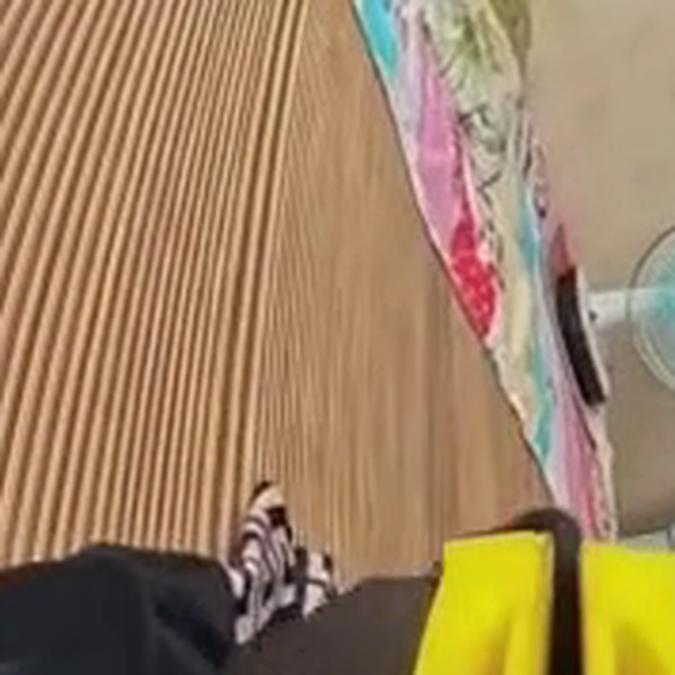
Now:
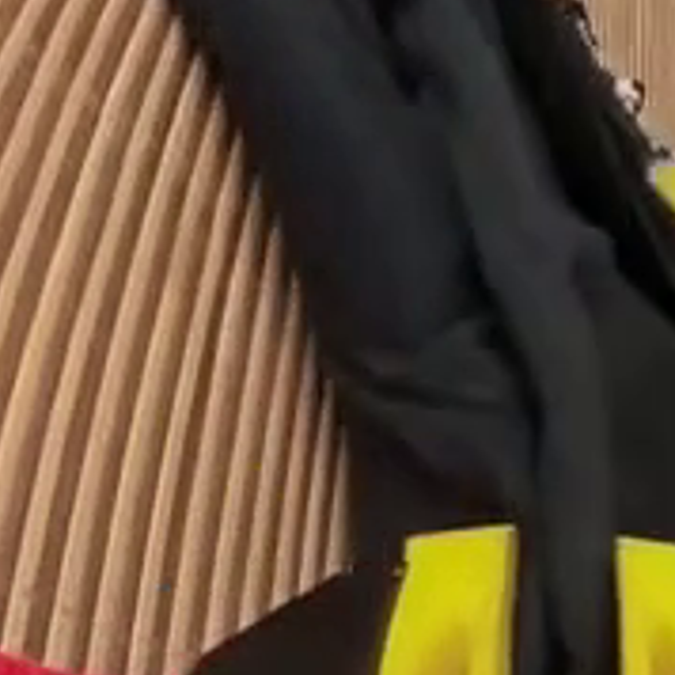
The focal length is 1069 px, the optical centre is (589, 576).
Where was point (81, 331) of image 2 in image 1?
out of view
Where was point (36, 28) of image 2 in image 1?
out of view
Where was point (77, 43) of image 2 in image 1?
out of view
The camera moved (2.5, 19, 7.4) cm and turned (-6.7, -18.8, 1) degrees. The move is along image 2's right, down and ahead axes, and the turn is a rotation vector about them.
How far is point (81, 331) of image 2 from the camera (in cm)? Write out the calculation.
Match in image 1: out of view, so can't triangulate
Estimated depth ≈ 23.4 cm
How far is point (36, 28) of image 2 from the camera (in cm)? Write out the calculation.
Match in image 1: out of view, so can't triangulate
Estimated depth ≈ 22.9 cm
